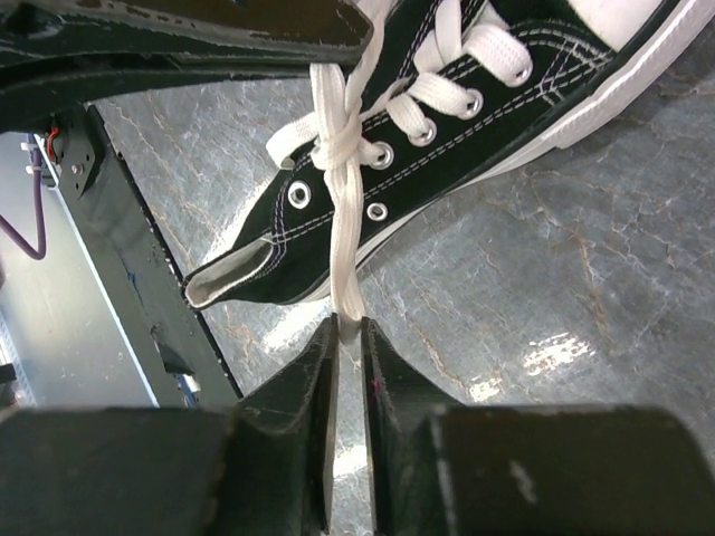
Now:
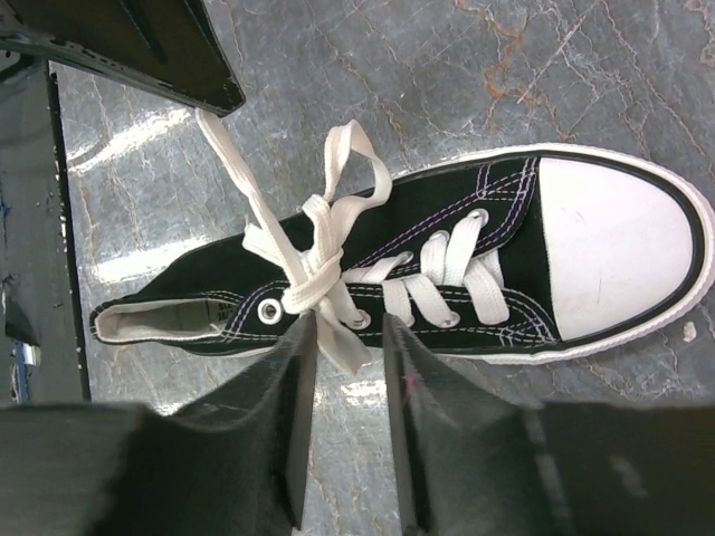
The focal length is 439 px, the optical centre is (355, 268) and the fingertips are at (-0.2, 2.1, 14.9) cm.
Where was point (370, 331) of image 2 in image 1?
[402, 167]
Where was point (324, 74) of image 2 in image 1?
out of view
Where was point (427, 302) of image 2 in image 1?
[437, 95]
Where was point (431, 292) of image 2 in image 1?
[436, 82]
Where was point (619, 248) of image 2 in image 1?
out of view
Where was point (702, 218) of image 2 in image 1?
out of view
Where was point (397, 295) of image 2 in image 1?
[402, 107]
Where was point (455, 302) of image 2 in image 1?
[463, 76]
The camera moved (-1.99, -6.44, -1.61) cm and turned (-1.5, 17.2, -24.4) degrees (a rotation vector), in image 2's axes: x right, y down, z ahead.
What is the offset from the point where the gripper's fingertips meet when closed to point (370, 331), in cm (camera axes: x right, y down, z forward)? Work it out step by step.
In image 1: (402, 167)
Lens distortion: small
With the camera's turn undone = (402, 167) rotated by (1.5, -17.2, 24.4) degrees = (314, 156)
Disparity in y = 156 - 331 = -175 px
Pixels from centre = 156 - 268 = -112 px
Depth = (focal length * move down - pixels from centre * move ahead) / disparity = (439 * (-6.44) - (-112) * (-1.61)) / (-175) = (-2827.16 - 180.32) / (-175) = -3007.48 / (-175) = 17.2 cm
Right of the camera = (x - centre x) * depth / focal length = (370 - 355) * 17.2 / 439 = 0.6 cm
Down from the camera = (y - centre y) * depth / focal length = (331 - 268) * 17.2 / 439 = 2.5 cm
Offset = (right, down, depth) - fingertips = (0.6, 2.5, 17.2) - (-0.2, 2.1, 14.9) = (0.8, 0.4, 2.3) cm
Is that point where the fingertips would close? no
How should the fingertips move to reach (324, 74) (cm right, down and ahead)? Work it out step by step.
In image 1: out of view, so can't triangulate
Depth by eye ~ 24.2 cm
Right of the camera = (x - centre x) * depth / focal length = (324 - 355) * 24.2 / 439 = -1.7 cm
Down from the camera = (y - centre y) * depth / focal length = (74 - 268) * 24.2 / 439 = -10.7 cm
Offset = (right, down, depth) - fingertips = (-1.7, -10.7, 24.2) - (-0.2, 2.1, 14.9) = (-1.5, -12.8, 9.3) cm
Is that point where the fingertips would close? no
